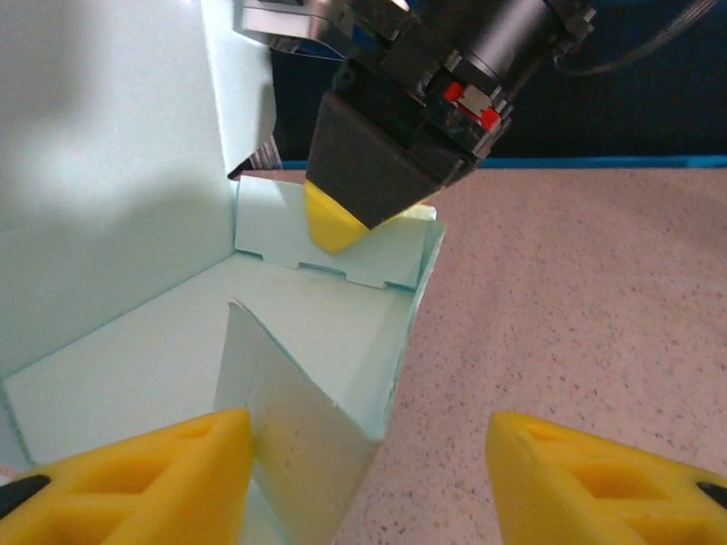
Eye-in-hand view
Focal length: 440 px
**Question:** Need the closer of the surface at x=401, y=133 and the surface at x=194, y=486 to the camera.
**Answer:** surface at x=194, y=486

**Question:** distance from camera to the surface at x=187, y=504 in centimetres? Leave out the unit.
**Answer:** 6.3

**Question:** The surface at x=147, y=445 or the surface at x=312, y=355, which one's closer?
**Answer:** surface at x=147, y=445

**Question:** what is distance of the surface at x=404, y=454 to the camera
[centimetres] Leave out the unit.
**Answer:** 28.2

**Question:** Is the surface at x=362, y=510 nearer than 13 centimetres to the camera or not? True or false?
**Answer:** False

